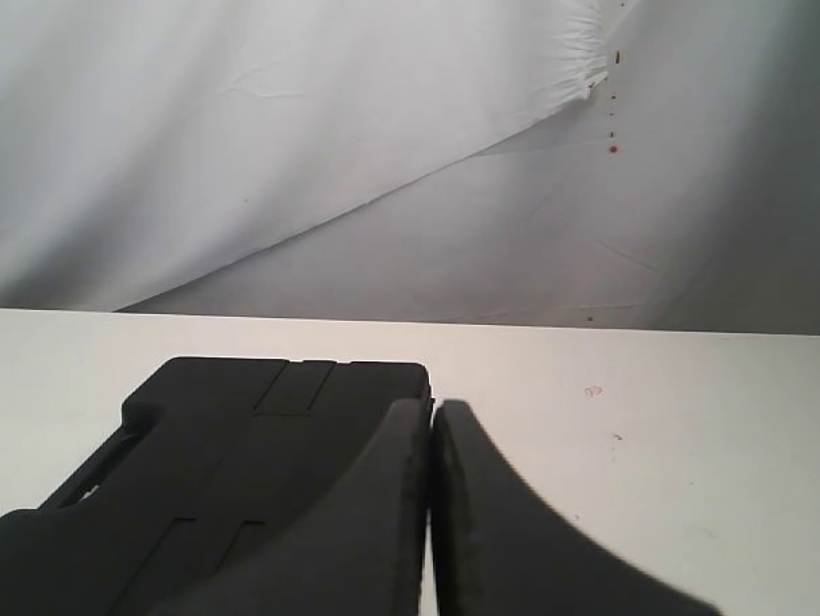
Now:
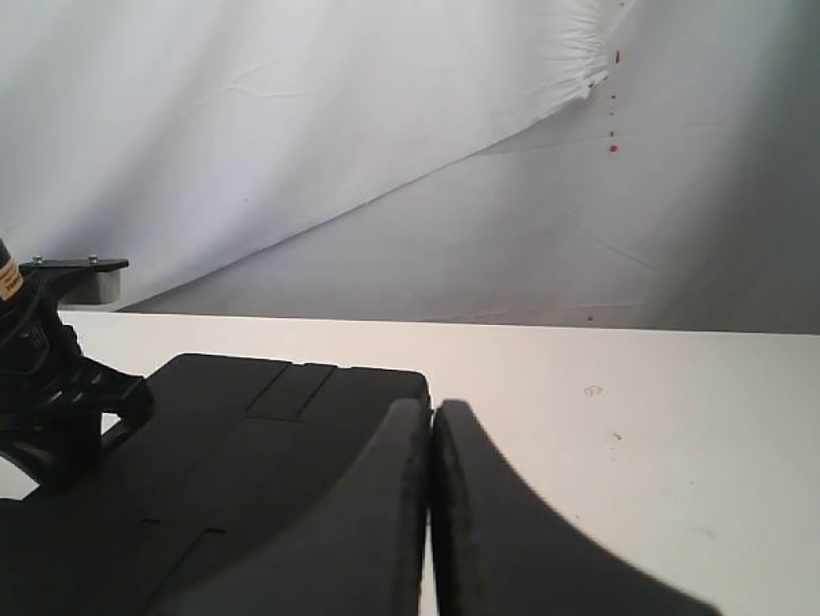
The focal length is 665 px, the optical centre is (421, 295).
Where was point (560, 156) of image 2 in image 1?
[561, 156]
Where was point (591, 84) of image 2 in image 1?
[592, 85]
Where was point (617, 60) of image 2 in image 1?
[617, 60]
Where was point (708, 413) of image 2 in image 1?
[709, 414]
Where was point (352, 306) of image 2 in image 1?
[352, 307]
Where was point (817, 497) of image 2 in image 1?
[819, 498]
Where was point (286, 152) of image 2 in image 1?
[286, 152]
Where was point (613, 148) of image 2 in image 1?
[613, 148]
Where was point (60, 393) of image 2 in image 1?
moved
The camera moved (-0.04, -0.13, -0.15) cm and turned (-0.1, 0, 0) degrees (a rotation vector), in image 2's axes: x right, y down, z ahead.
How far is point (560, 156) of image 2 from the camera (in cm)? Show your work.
Same point in image 1: (561, 156)
Lens distortion: small
With the camera's turn undone = (561, 156) rotated by (0.1, 0, 0) degrees = (561, 155)
Shift in x = 561 - 560 = 1 px, too small to triangulate
Depth ≈ 88.4 cm
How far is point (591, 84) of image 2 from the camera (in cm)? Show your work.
Same point in image 1: (592, 85)
Lens distortion: small
With the camera's turn undone = (592, 85) rotated by (0.1, 0, 0) degrees = (592, 84)
Shift in x = 592 - 591 = 1 px, too small to triangulate
Depth ≈ 84.1 cm
